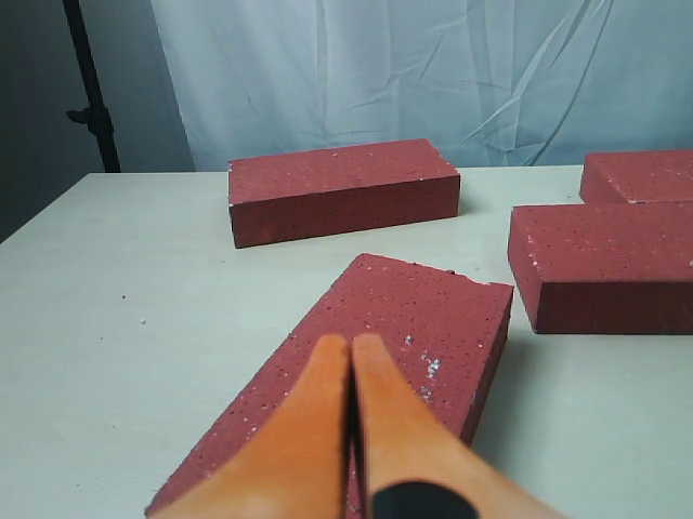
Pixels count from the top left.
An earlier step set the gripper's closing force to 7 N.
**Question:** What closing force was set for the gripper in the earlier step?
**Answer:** The closing force was set to 7 N.

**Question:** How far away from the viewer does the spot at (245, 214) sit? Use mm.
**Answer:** 514

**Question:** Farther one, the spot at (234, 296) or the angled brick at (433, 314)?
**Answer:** spot at (234, 296)

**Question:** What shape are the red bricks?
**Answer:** Rectangular blocks

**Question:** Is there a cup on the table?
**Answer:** No, there is no cup on the table.

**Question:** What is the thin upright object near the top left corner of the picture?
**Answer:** It is a black pole.

